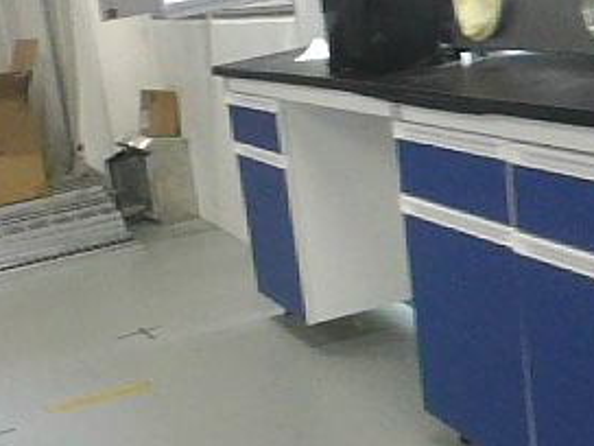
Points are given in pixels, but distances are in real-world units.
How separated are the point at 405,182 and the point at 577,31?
0.446m

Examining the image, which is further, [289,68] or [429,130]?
[289,68]

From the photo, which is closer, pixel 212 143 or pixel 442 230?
pixel 442 230

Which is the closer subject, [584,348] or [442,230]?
[584,348]

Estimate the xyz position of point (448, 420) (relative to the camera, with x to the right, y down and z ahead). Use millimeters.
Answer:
(299, 393, 2188)

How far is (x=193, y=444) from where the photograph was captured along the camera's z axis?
2.413 m

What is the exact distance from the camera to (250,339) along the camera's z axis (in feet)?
10.058

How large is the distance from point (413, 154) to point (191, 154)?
2648 mm

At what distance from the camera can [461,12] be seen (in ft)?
6.957

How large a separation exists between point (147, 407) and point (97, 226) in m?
1.788

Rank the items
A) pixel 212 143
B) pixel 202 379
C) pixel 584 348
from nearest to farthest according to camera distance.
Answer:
pixel 584 348, pixel 202 379, pixel 212 143

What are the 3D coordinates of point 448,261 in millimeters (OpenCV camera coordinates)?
(275, 72, 2045)

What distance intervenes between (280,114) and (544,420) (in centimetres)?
114.3

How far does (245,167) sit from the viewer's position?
121.43 inches

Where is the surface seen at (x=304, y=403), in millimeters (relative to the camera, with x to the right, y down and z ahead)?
(20, 428, 2574)

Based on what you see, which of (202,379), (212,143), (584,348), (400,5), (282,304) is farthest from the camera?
(212,143)

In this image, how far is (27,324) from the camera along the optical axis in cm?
347.5

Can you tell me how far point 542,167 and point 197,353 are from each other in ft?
4.992

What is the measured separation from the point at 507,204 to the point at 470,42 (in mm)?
450

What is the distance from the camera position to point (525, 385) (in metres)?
1.893

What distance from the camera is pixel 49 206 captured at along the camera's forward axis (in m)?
4.440

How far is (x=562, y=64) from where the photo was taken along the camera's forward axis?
1922mm

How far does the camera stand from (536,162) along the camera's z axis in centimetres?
171.9
